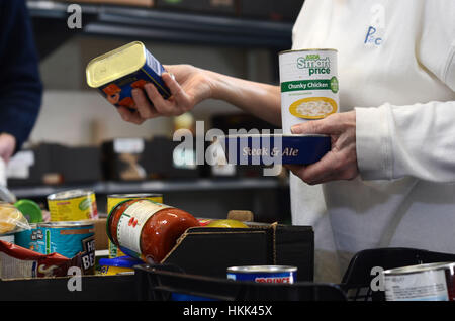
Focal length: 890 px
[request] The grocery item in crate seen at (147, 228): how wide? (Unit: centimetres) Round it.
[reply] about 8 centimetres
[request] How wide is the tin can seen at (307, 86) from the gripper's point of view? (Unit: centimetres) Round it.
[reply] about 8 centimetres
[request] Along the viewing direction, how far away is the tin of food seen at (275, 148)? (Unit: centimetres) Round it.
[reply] about 122 centimetres
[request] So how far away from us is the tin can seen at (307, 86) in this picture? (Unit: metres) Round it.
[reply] about 1.27 metres
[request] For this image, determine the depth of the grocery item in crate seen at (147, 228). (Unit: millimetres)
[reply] about 1094 millimetres
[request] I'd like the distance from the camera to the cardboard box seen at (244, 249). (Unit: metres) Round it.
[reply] about 1.09 metres
